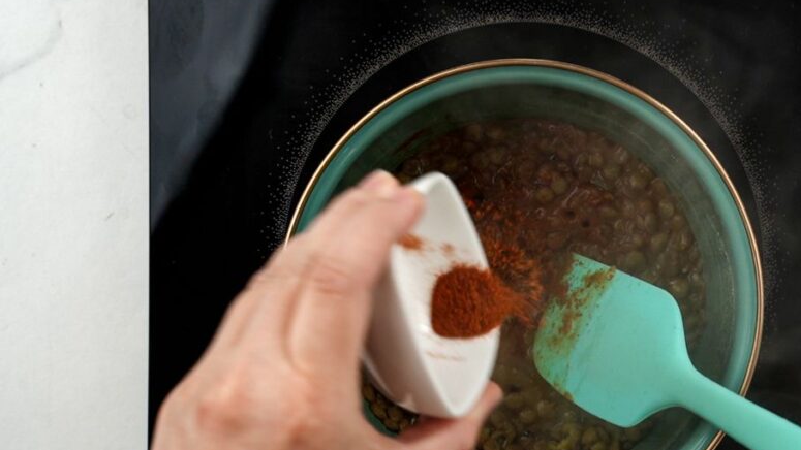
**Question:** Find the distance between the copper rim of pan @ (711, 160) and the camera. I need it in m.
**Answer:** 0.367 meters

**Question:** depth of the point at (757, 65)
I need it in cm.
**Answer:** 42.0 centimeters

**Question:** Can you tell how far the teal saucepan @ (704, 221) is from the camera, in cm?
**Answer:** 39.5 centimeters

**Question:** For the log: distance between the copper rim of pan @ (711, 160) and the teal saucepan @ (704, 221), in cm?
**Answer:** 3.5 centimeters

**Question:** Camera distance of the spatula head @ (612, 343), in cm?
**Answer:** 39.4 centimeters

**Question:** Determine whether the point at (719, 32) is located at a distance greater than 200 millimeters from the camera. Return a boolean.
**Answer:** True

